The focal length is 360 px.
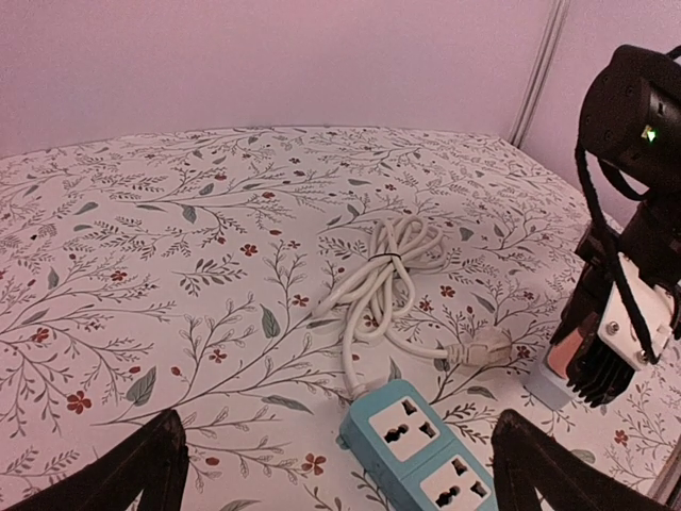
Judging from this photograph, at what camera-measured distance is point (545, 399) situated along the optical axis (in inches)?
9.81

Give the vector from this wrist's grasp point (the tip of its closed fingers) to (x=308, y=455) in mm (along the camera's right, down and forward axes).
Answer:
(-19, 76, 109)

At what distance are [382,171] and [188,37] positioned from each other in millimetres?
365

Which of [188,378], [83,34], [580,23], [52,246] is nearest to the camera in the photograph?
[188,378]

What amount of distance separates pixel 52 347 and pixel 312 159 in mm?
417

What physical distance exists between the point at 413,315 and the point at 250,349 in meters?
0.144

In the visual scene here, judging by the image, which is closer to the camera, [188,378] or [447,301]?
[188,378]

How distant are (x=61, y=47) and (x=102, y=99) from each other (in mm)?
112

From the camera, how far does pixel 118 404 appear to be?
0.198 metres

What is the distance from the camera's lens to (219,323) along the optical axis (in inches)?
10.64

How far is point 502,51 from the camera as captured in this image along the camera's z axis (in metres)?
0.681

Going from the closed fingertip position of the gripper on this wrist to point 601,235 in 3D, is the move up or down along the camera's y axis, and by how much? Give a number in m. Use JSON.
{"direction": "up", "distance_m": 0.060}

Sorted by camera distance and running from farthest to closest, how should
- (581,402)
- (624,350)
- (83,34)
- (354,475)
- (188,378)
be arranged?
(83,34) > (581,402) > (188,378) > (354,475) > (624,350)

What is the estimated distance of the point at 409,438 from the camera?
19.1 cm

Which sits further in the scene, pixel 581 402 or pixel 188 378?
pixel 581 402

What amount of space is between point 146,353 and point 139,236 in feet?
0.476

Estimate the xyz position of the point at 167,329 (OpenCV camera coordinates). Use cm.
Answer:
(-13.2, 6.2, 25.6)

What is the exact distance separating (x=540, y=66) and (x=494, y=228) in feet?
1.930

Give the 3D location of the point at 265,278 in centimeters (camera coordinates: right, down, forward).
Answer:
(-6.4, 2.6, 31.9)

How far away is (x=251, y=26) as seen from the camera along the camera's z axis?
1.574ft

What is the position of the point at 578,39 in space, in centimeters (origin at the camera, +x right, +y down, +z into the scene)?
(57.3, -49.8, 62.9)

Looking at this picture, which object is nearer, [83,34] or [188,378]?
[188,378]

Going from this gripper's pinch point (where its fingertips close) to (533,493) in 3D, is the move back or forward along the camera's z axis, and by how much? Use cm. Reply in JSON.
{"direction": "back", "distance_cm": 1.9}

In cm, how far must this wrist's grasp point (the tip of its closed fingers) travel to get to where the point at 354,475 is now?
13.5

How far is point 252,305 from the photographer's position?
11.50 inches

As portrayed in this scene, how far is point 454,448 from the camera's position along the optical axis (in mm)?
188

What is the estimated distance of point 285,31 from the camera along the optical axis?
1.663ft
